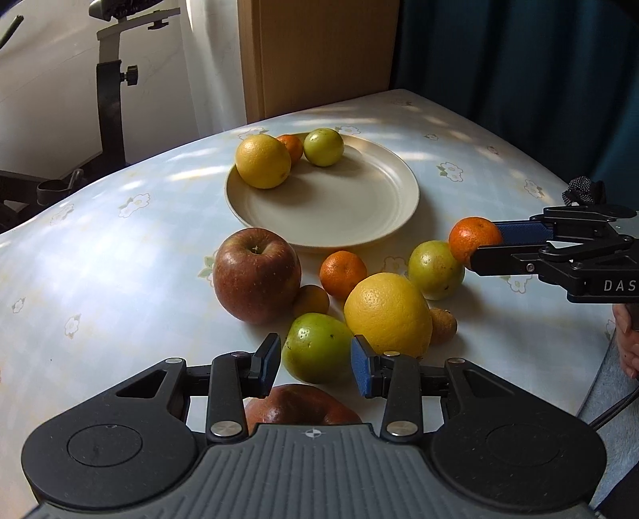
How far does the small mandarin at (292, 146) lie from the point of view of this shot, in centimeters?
32.1
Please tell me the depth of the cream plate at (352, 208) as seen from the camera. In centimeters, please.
29.8
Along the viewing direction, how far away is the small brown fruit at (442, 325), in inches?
7.8
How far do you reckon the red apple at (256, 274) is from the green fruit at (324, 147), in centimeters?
20.2
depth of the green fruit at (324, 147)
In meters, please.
0.318
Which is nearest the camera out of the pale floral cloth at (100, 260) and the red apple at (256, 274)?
red apple
